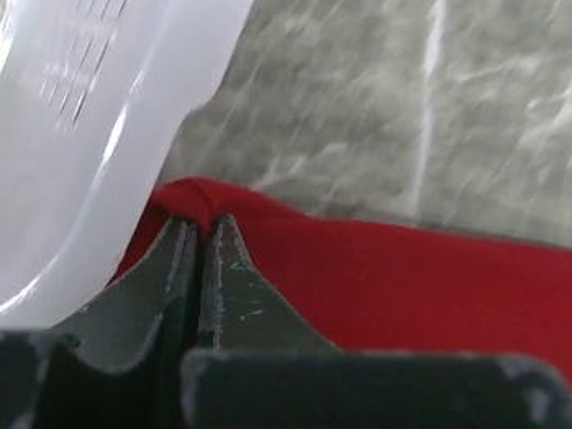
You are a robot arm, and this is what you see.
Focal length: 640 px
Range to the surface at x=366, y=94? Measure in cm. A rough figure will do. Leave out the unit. 22
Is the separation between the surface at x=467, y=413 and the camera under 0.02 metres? No
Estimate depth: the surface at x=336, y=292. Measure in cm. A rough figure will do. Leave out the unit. 22
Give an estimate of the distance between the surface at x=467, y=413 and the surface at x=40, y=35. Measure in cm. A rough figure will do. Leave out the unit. 19
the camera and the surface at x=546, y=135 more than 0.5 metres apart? No
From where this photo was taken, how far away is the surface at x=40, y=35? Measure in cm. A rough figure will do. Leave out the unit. 19
